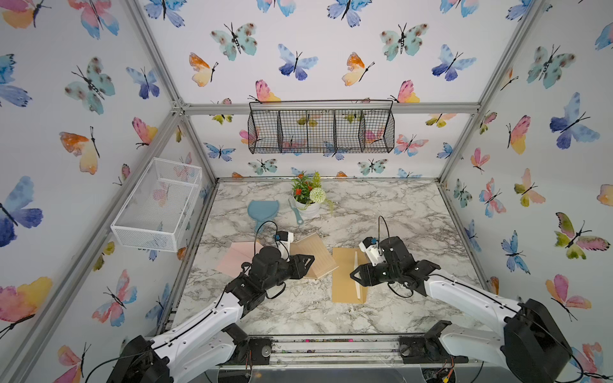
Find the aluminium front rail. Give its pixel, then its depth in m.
(376, 350), 0.767 m
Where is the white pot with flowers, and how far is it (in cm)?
(308, 194), 97.3 cm
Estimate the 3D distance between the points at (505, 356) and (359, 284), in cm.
47.1
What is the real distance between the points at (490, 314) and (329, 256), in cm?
57.9
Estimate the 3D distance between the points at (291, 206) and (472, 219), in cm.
79.7
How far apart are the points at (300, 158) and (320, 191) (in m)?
0.304
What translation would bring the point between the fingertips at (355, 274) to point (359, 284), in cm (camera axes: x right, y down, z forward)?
2.5, 5.8, 5.9
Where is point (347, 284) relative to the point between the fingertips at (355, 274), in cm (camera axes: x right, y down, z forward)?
-1.8, 5.7, 6.3
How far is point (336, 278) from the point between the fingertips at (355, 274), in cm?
10.6
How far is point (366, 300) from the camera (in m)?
0.859
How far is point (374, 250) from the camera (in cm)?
77.4
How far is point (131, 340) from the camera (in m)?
0.426
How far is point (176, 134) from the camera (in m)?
0.976
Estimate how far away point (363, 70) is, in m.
0.871
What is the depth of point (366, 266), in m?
0.738
